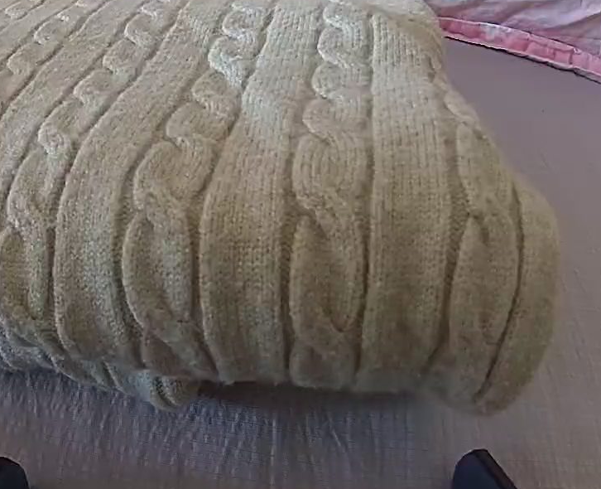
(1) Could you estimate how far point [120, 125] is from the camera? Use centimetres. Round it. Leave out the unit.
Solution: 9
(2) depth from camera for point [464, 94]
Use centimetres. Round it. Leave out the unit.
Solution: 24
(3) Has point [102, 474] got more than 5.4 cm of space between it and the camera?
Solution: yes
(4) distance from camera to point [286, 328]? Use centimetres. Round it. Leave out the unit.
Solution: 8
